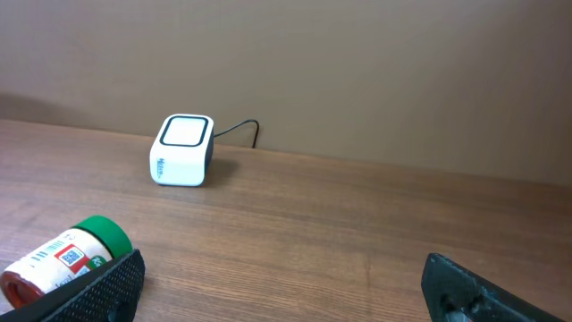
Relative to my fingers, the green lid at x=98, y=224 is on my left.
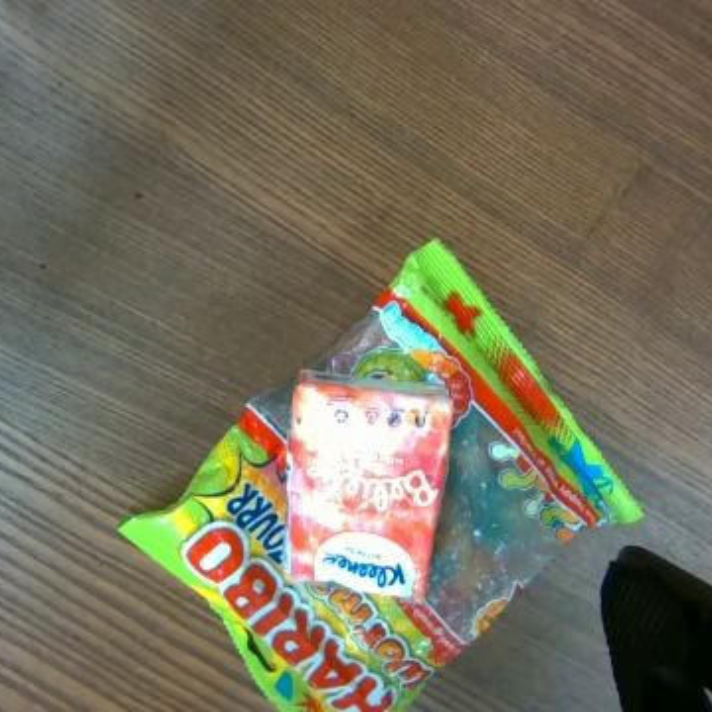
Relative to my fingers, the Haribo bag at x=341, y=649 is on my right.
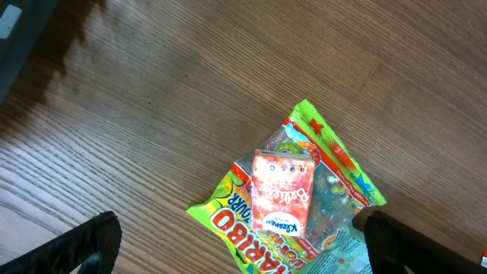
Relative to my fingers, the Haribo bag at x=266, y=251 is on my right.
